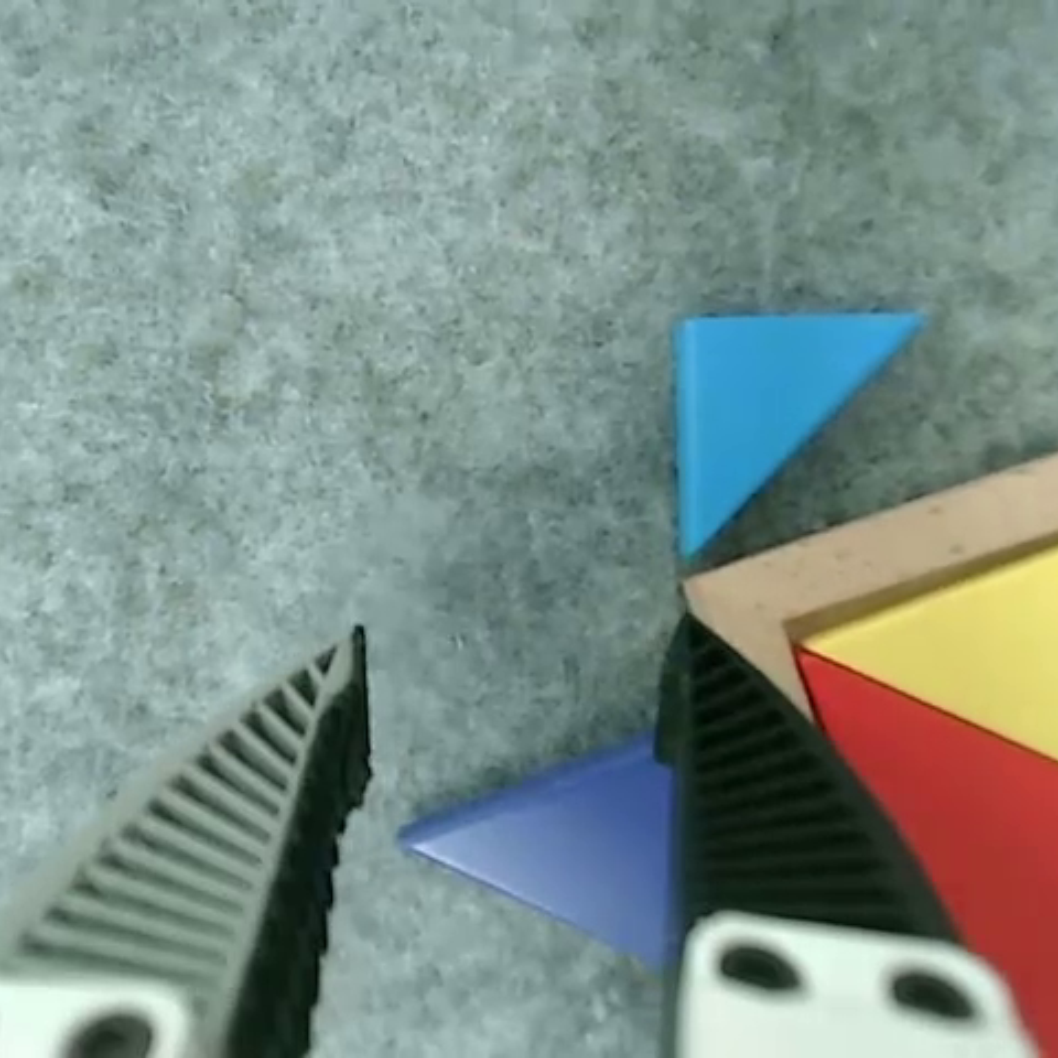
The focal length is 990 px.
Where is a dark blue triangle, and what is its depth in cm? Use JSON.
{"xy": [574, 851], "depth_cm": 14.5}
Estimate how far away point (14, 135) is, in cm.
16.9
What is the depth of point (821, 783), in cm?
9.8
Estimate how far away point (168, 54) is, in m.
0.168
